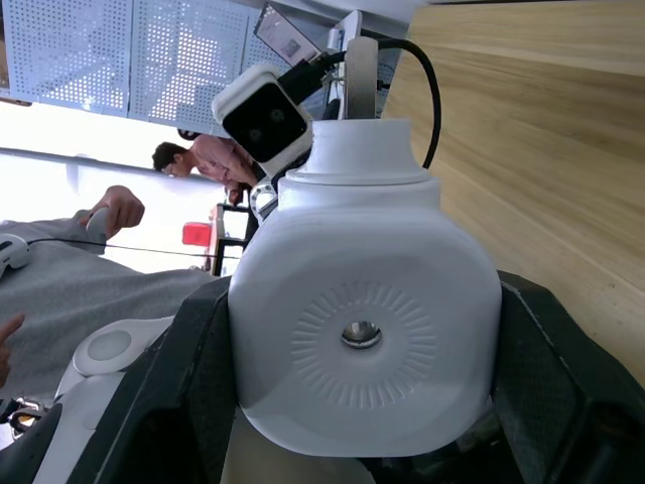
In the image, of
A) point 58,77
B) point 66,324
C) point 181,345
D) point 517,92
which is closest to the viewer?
point 181,345

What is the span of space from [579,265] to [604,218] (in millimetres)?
42

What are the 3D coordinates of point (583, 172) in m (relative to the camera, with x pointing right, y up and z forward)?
(0.220, 0.059, 0.333)

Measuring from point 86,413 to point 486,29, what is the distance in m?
0.550

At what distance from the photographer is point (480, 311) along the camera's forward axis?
0.259 feet

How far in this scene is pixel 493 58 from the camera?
0.449m

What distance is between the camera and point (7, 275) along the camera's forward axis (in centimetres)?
74.2

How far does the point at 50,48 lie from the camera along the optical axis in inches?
52.02

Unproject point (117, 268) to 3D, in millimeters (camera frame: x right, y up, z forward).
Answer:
(-439, -57, 830)

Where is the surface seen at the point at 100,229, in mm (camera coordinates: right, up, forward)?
(-495, 28, 863)

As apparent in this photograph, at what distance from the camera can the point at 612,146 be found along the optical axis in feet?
1.031

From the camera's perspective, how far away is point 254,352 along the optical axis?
0.081 m

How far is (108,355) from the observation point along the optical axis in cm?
31.8

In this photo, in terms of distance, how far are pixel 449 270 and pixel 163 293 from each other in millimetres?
824

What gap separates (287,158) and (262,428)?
186 millimetres

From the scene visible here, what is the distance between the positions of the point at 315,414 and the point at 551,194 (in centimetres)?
35.4

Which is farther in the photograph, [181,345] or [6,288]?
[6,288]

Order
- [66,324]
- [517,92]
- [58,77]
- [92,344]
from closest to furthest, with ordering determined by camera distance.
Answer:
[92,344] → [517,92] → [66,324] → [58,77]

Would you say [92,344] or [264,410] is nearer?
[264,410]

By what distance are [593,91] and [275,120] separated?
284 millimetres

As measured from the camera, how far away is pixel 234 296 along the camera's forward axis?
0.079m

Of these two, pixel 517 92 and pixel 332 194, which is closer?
pixel 332 194

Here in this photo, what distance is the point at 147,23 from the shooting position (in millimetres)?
1346
